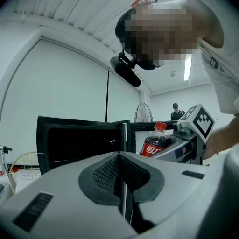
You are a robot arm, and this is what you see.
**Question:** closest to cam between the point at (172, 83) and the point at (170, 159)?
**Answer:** point at (170, 159)

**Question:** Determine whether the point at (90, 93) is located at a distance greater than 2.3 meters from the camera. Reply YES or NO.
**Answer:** NO

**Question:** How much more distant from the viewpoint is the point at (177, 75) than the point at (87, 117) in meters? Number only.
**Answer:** 0.75

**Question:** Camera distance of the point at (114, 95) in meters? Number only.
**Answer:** 1.69

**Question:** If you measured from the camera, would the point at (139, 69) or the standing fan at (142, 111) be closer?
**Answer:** point at (139, 69)

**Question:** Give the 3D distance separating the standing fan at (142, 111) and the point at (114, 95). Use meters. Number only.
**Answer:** 1.53

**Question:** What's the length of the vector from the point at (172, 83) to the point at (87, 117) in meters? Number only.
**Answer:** 3.52

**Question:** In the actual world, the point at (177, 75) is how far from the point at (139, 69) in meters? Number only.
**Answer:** 1.53

